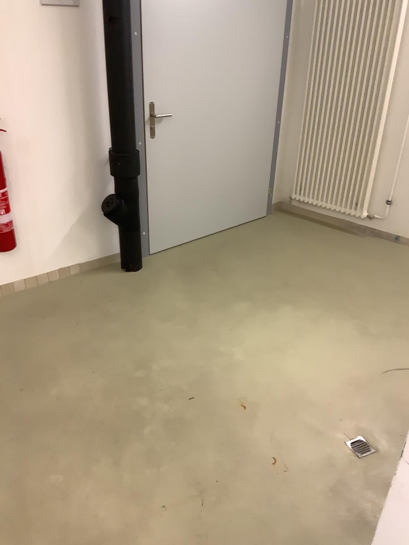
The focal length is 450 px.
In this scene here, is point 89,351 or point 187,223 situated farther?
point 187,223

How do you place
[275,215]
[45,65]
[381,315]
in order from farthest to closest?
1. [275,215]
2. [381,315]
3. [45,65]

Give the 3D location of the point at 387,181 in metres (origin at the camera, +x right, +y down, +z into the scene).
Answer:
(1.48, -0.69, 3.66)

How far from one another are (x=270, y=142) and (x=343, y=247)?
116 cm

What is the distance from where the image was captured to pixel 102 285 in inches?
119

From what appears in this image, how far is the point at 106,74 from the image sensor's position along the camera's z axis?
8.95 ft

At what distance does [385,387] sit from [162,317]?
1275 millimetres

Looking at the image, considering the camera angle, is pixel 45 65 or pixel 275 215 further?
pixel 275 215

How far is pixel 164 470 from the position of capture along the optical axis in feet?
5.78

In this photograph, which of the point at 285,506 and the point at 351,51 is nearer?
the point at 285,506

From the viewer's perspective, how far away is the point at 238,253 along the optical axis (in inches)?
139

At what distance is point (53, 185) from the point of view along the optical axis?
2826 mm

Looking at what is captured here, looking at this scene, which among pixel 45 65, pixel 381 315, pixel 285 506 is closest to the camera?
pixel 285 506

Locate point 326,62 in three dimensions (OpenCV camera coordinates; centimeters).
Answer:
(97, -162, 359)

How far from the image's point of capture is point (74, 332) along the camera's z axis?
255cm

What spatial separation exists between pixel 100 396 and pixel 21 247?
121 centimetres

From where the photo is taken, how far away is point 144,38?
2783 millimetres

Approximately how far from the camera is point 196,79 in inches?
124

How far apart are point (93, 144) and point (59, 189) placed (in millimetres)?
359

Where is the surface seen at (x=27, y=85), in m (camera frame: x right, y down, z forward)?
(-0.98, -1.01, 2.53)

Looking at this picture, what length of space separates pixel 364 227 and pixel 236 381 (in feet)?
7.30

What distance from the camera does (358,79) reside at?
348cm

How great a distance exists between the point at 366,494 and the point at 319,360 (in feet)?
2.58
